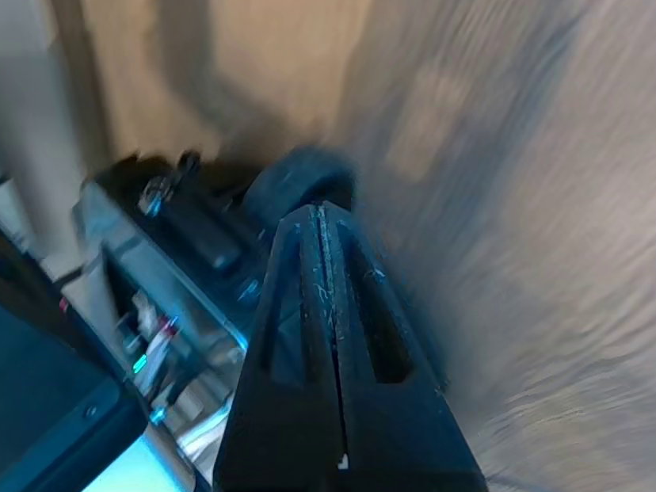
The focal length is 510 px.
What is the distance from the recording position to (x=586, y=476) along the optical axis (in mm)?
540

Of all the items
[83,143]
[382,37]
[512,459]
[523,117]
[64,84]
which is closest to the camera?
[523,117]

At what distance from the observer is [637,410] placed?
0.46 metres

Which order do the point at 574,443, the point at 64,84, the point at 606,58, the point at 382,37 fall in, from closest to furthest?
the point at 606,58 → the point at 382,37 → the point at 574,443 → the point at 64,84

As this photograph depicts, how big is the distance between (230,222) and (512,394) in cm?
34.7

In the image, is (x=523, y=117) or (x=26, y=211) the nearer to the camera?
(x=523, y=117)

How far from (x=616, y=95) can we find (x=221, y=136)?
1.683 feet

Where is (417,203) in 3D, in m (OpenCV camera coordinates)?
(0.087, -0.043, 0.528)

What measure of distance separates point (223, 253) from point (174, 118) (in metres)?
0.45

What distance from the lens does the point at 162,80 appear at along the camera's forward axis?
77.4 centimetres

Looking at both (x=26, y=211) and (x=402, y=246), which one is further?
(x=26, y=211)

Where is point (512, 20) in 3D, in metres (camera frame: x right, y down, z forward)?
(0.130, -0.162, 0.380)

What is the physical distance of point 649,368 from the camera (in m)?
0.43

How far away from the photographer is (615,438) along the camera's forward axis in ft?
1.61

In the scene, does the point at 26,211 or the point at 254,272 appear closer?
the point at 254,272

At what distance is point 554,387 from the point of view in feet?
1.69

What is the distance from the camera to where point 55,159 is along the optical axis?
100.0 centimetres

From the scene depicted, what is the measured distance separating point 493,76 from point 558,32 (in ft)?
0.19

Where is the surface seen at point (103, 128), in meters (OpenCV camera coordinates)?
(-0.469, -0.244, 1.018)

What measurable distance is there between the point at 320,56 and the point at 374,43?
7.3 centimetres

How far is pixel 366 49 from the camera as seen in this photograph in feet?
1.57

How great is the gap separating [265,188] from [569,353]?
319 millimetres

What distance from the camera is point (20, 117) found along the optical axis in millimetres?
891
